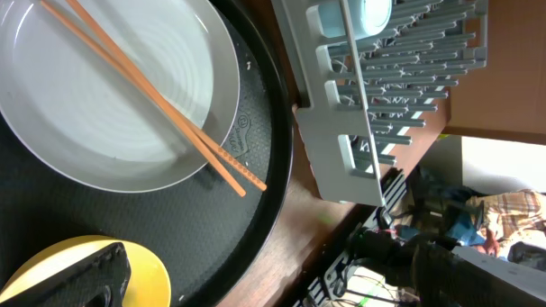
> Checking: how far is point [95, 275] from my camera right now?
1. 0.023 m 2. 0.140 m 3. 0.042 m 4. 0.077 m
4. 0.077 m
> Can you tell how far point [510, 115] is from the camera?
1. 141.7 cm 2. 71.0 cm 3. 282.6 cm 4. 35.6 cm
2. 71.0 cm
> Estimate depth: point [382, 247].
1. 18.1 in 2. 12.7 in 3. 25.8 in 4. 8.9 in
1. 18.1 in
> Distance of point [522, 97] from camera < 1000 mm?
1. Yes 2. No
1. Yes
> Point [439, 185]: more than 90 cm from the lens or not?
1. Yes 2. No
1. Yes
